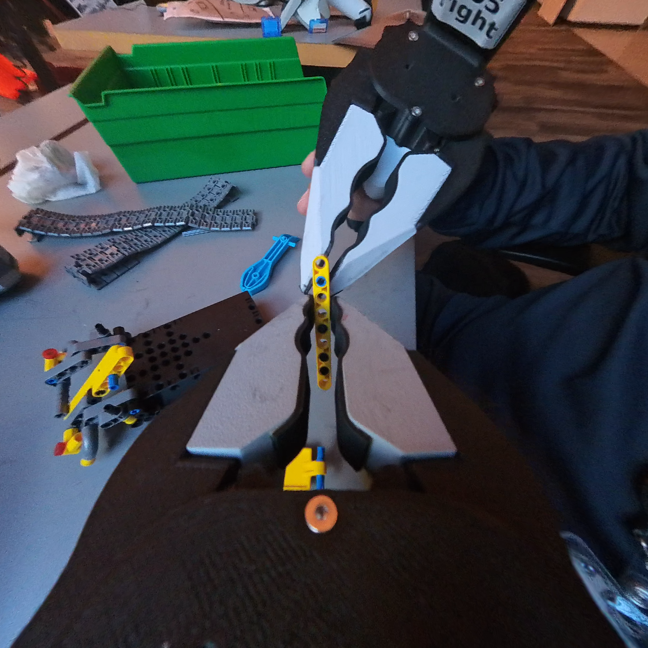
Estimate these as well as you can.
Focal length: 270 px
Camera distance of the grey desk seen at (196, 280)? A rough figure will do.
28 centimetres.

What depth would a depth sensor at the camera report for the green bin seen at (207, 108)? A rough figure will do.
32 centimetres.

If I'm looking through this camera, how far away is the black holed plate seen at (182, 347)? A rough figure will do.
20 centimetres.

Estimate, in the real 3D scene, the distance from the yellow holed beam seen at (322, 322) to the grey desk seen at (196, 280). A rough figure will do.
20 centimetres.

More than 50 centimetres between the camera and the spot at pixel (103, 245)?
Nope.

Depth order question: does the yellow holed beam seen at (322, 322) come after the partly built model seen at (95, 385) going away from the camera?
Nope.

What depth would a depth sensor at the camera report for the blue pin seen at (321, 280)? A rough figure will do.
13 centimetres.

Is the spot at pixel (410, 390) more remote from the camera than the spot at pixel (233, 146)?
Nope.

